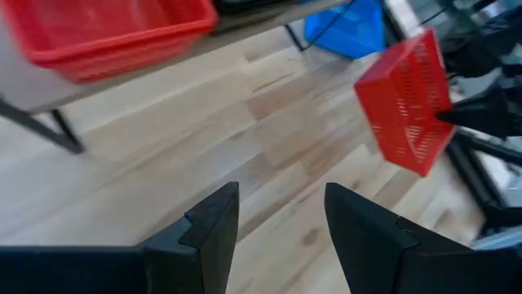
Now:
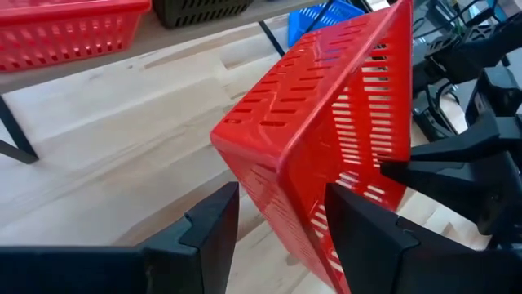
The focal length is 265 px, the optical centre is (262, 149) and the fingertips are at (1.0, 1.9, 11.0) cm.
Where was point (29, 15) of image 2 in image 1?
[117, 44]
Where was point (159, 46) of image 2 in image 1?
[204, 51]
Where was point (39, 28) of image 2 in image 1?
[121, 51]
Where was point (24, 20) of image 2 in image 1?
[112, 47]
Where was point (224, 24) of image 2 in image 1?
[260, 28]
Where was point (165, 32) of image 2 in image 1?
[211, 39]
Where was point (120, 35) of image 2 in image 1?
[180, 48]
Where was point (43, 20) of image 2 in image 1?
[126, 46]
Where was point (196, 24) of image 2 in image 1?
[237, 31]
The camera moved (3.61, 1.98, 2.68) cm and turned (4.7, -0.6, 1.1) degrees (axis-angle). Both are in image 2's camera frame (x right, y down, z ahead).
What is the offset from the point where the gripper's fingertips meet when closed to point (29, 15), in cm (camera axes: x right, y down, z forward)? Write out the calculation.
Match in image 1: (117, 44)
Lens distortion: small
Corrected for the turn = (117, 44) rotated by (-4.7, 0.6, -1.1) degrees = (123, 72)
Shift in x = 123 - 29 = 94 px
Pixels from centre = 123 - 262 = -139 px
Depth = (focal length * move right - pixels from centre * move ahead) / shift = (265 * 3.61 - (-139) * 2.68) / 94 = (956.65 - (-372.52)) / 94 = 1329.17 / 94 = 14.1 cm
Right of the camera = (x - centre x) * depth / focal length = (29 - 262) * 14.1 / 265 = -12.4 cm
Down from the camera = (y - centre y) * depth / focal length = (15 - 149) * 14.1 / 265 = -7.1 cm
Offset = (right, down, depth) - fingertips = (-12.4, -7.1, 14.1) - (1.0, 1.9, 11.0) = (-13.4, -9.0, 3.1) cm
Would closing now pinch that exact spot? no
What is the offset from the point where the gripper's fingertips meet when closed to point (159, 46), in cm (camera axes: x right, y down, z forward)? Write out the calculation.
Match in image 1: (204, 51)
Lens distortion: small
Corrected for the turn = (204, 51) rotated by (-4.7, 0.6, -1.1) degrees = (207, 76)
Shift in x = 207 - 159 = 48 px
Pixels from centre = 207 - 262 = -55 px
Depth = (focal length * move right - pixels from centre * move ahead) / shift = (265 * 3.61 - (-55) * 2.68) / 48 = (956.65 - (-147.4)) / 48 = 1104.05 / 48 = 23.0 cm
Right of the camera = (x - centre x) * depth / focal length = (159 - 262) * 23.0 / 265 = -8.9 cm
Down from the camera = (y - centre y) * depth / focal length = (46 - 149) * 23.0 / 265 = -8.9 cm
Offset = (right, down, depth) - fingertips = (-8.9, -8.9, 23.0) - (1.0, 1.9, 11.0) = (-9.9, -10.8, 12.0) cm
Would closing now pinch that exact spot? no
